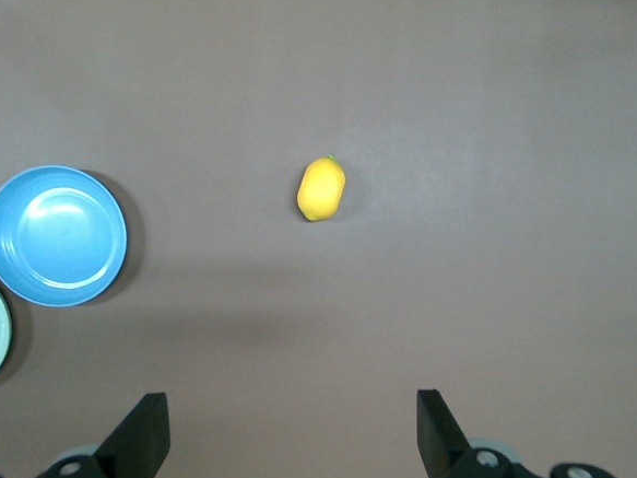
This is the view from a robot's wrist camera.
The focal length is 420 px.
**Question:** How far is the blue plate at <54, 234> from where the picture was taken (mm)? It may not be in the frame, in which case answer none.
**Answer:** approximately 599 millimeters

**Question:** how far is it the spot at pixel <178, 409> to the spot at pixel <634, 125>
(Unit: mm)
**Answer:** approximately 776 millimeters

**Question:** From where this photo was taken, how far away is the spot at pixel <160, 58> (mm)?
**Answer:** approximately 593 millimeters

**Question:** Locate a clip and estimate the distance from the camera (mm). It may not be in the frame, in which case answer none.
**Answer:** none

